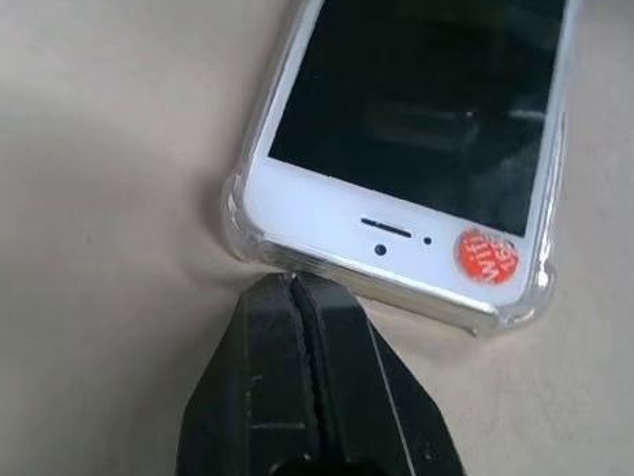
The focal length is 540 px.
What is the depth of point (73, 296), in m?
0.097
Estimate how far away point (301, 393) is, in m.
0.062
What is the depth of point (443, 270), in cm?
9.8
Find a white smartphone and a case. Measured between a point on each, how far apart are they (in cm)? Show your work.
White smartphone: pixel (403, 159), depth ~ 10.4 cm
Case: pixel (480, 319), depth ~ 9.7 cm
Difference across the image ~ 3.3 cm
Depth difference = 10.4 - 9.7 = 0.7 cm
Total distance = sqrt(difference across the image**2 + depth difference**2) = sqrt(3.3**2 + 0.7**2) = 3.4 cm
